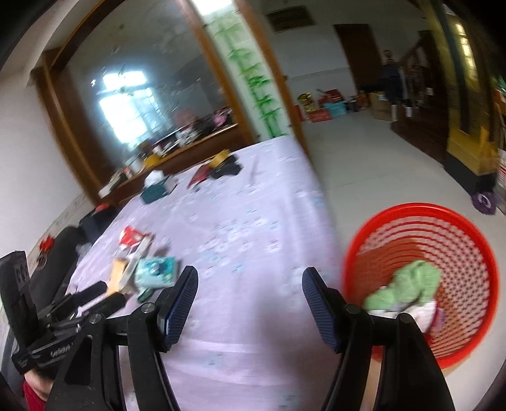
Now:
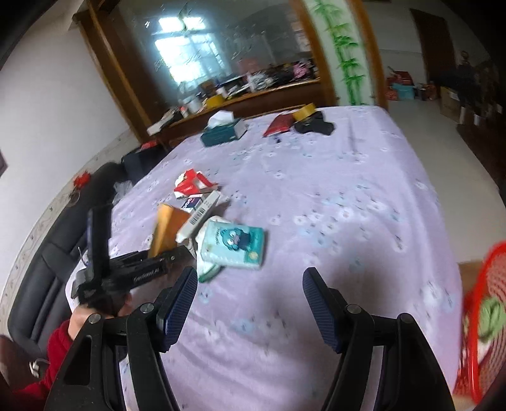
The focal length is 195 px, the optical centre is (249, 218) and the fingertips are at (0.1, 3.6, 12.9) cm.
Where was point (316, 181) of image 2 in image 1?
[218, 216]
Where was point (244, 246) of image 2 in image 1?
[162, 271]
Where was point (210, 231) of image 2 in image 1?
[140, 266]
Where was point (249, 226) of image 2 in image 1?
[166, 257]
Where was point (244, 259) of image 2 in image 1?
[162, 280]
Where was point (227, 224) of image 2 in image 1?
[152, 259]
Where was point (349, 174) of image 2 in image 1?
[243, 204]
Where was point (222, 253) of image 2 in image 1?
[148, 279]
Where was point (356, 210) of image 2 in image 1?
[242, 230]
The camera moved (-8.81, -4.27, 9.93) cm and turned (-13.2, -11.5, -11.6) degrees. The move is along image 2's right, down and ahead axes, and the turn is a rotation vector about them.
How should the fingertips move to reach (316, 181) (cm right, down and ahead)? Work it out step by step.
In image 1: (218, 216)
Lens distortion: too large to triangulate
Estimated depth: about 31.6 cm
Right of the camera: about 11.5 cm
Down from the camera: about -6.4 cm
From the fingertips = (right, down, depth) - fingertips = (11.5, -6.4, 31.6) - (0.1, 3.6, 12.9) = (11.4, -10.0, 18.7) cm
If I closed now, would that point be between the fingertips? no
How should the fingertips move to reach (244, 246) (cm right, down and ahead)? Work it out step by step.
In image 1: (162, 271)
Lens distortion: too large to triangulate
Estimated depth: about 24.1 cm
Right of the camera = (x - centre x) * depth / focal length = (244 - 249) * 24.1 / 195 = -0.6 cm
Down from the camera = (y - centre y) * depth / focal length = (246 - 218) * 24.1 / 195 = 3.5 cm
From the fingertips = (right, down, depth) - fingertips = (-0.6, 3.5, 24.1) - (0.1, 3.6, 12.9) = (-0.7, -0.1, 11.2) cm
If I closed now, would that point be between the fingertips? no
